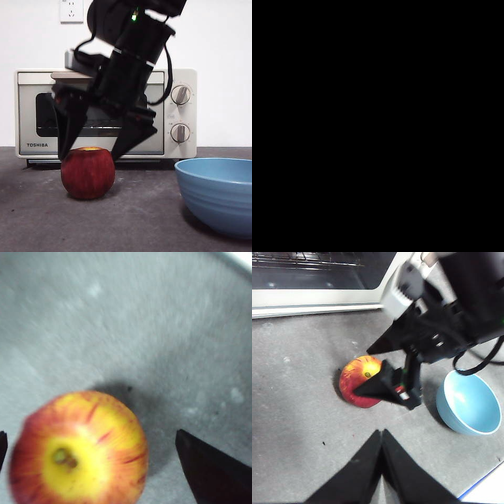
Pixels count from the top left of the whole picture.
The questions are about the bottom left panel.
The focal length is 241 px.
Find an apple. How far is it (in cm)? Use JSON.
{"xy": [79, 453], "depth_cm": 10.3}
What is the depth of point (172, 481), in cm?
15.5
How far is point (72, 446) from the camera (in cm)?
10.4
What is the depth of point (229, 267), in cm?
16.7
